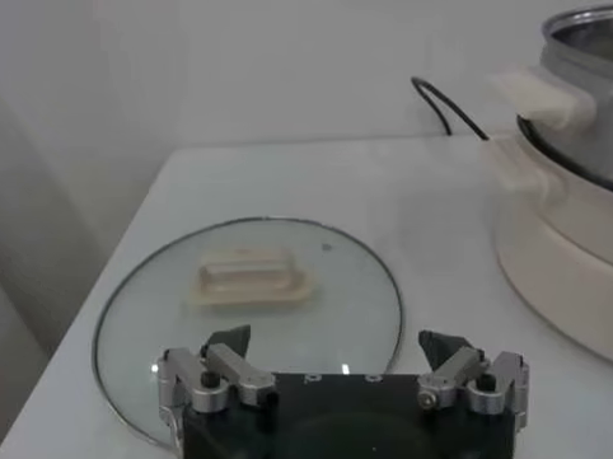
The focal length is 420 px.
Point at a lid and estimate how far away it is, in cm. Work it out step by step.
Position in the image: (284, 276)
Opposite edges: (94, 368), (387, 269)
Span in the image = √((387 - 94)² + (368 - 269)²) = 309 px
Actual span ≈ 28.5 cm
Distance from the camera = focal length × actual span / span in the image = 420 × 28.5 / 309 = 38.7 cm
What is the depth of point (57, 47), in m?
0.583
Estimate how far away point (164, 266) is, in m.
0.447
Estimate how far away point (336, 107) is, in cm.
65.6
